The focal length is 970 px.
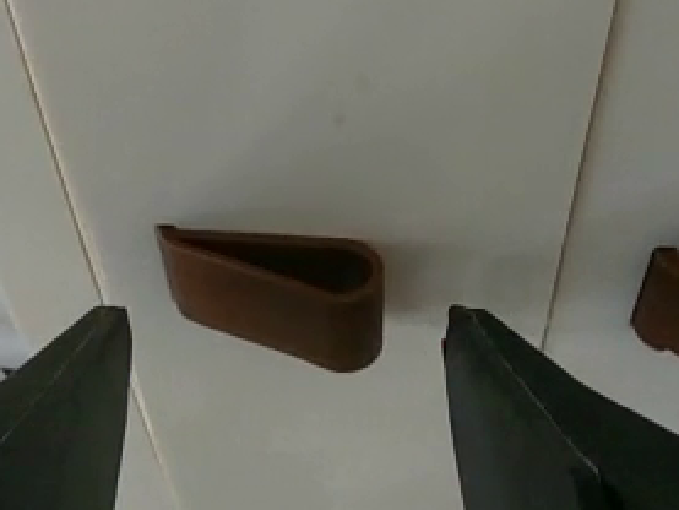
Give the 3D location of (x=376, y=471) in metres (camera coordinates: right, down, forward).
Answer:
(0.008, 0.046, 0.212)

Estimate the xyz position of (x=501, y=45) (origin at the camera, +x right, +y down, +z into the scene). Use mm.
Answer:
(20, -26, 119)

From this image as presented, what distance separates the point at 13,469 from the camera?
8.6cm

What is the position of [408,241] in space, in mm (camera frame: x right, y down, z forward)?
(10, -2, 149)

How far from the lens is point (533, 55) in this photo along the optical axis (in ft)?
0.392

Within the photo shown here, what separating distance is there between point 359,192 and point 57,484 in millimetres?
61

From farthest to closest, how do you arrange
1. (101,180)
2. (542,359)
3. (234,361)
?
(234,361) → (101,180) → (542,359)

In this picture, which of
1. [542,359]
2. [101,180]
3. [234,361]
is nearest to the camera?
[542,359]

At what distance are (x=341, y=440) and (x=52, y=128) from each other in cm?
9.5

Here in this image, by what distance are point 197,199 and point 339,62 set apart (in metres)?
0.035

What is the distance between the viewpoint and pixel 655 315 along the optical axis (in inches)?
5.92

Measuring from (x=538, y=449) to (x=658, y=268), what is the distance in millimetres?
59

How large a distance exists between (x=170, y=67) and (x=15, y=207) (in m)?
0.042

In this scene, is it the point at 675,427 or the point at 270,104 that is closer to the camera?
the point at 270,104

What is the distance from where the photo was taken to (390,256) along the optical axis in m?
0.152

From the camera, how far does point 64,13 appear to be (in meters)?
0.121

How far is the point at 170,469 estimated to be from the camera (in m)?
0.219

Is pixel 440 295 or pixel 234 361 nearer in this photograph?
pixel 440 295

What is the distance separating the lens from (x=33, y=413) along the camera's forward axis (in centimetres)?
9.7

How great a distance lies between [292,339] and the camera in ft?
0.503

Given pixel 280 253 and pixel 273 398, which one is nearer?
pixel 280 253

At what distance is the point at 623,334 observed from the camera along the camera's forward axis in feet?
0.533
